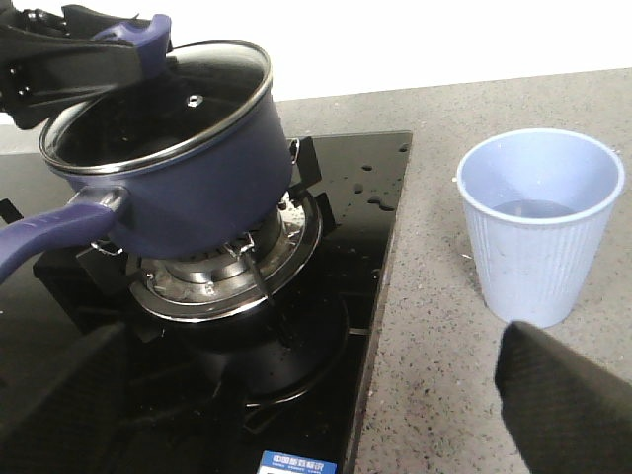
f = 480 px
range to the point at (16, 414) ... 0.075 m.
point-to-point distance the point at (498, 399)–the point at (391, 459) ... 0.072 m.
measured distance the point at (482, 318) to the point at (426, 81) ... 0.348 m.
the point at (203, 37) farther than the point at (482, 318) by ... 0.279 m.
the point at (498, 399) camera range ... 0.287 m.
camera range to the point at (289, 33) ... 0.581 m.
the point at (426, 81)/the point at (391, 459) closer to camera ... The point at (391, 459).
